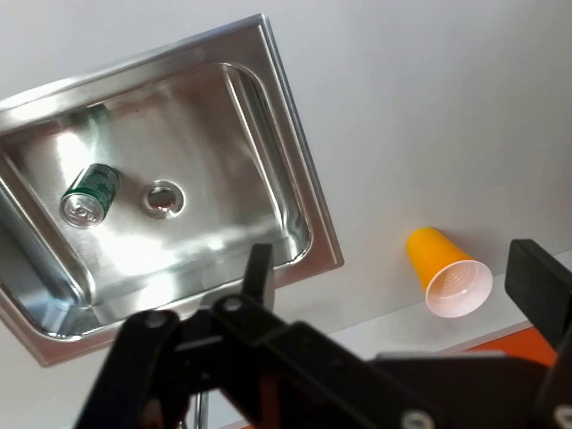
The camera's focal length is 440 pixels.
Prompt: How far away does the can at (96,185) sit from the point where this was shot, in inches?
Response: Roughly 23.7 inches.

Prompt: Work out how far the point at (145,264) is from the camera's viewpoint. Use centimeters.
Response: Roughly 73.4 centimeters.

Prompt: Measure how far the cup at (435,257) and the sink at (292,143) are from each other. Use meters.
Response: Roughly 0.246 meters.

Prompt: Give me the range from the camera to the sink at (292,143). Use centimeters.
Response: Roughly 56.7 centimeters.

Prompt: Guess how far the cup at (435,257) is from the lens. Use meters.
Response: Roughly 0.583 meters.

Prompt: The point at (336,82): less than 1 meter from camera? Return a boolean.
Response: True

